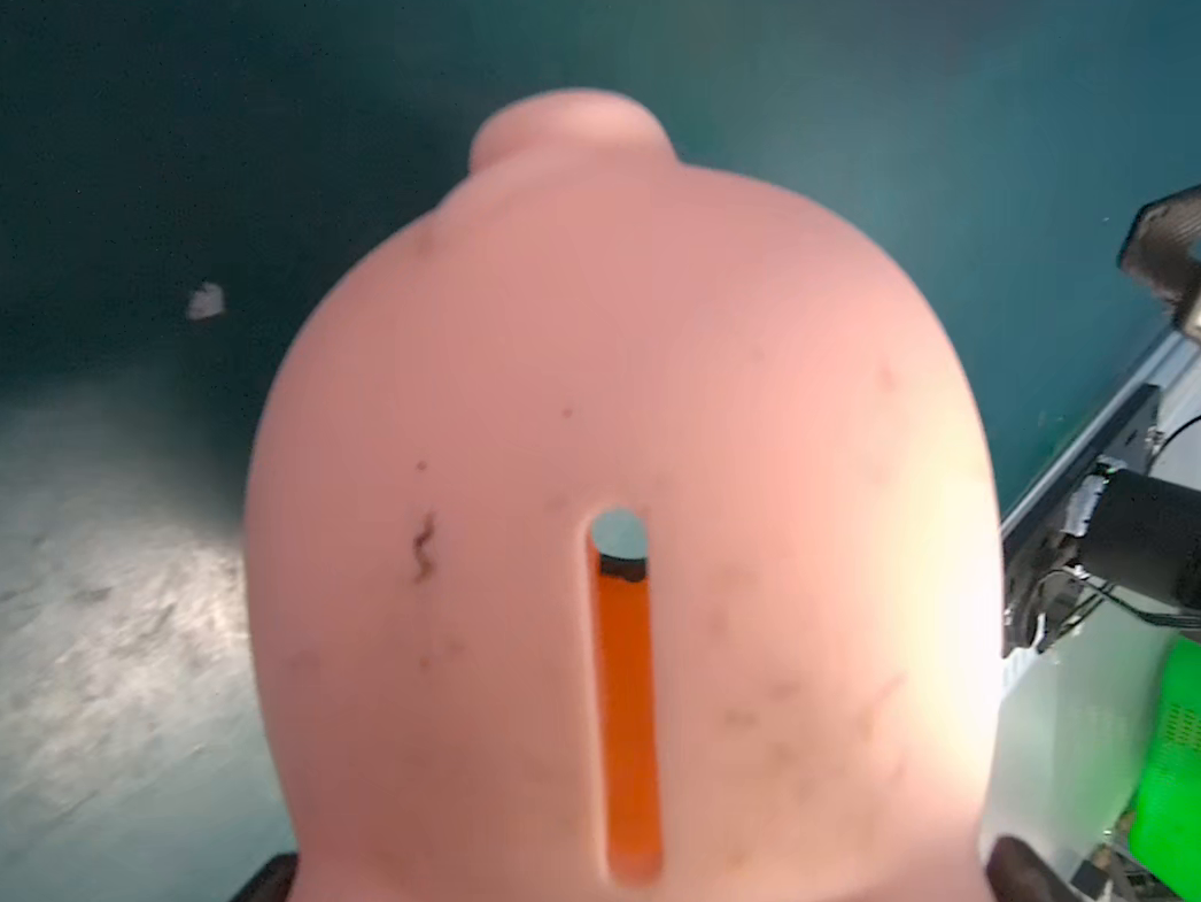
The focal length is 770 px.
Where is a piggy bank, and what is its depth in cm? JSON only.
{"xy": [641, 371], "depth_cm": 7.2}
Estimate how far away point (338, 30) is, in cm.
14.3
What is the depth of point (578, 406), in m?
0.07
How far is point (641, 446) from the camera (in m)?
0.07
